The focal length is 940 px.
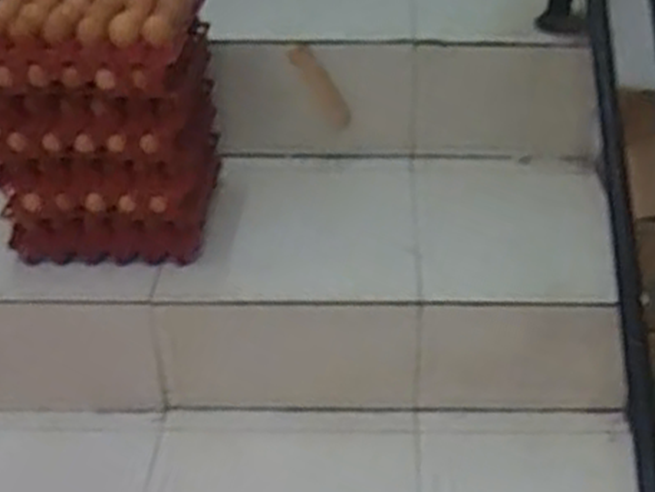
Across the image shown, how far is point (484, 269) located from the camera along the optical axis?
1409mm

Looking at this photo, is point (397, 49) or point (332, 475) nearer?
point (332, 475)

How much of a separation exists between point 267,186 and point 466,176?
35.1 centimetres

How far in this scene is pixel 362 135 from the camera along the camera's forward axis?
1.833 m

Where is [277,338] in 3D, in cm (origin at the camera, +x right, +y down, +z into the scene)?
(-7.3, 13.8, 140.8)

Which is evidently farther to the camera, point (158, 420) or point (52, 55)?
point (158, 420)

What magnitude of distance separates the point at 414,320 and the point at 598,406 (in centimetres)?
31.9

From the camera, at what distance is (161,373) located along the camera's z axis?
1.468 meters

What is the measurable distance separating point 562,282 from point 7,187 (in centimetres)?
82.4

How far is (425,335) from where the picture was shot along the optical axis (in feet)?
4.587

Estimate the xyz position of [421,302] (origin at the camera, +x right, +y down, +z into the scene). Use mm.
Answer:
(137, 83, 1366)

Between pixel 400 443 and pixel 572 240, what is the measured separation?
0.410 m

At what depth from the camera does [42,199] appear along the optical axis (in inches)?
55.90

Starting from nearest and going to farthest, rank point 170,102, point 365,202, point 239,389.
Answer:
1. point 170,102
2. point 239,389
3. point 365,202

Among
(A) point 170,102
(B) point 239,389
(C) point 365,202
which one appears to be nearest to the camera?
(A) point 170,102

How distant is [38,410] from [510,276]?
767 millimetres

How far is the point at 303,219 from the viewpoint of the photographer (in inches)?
60.52

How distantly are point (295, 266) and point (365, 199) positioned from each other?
281mm

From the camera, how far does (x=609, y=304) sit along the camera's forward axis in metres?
1.314

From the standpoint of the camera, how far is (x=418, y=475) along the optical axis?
137.9 centimetres

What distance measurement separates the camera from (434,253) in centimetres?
145.2

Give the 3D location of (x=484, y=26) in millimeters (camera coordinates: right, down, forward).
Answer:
(281, -391, 1664)
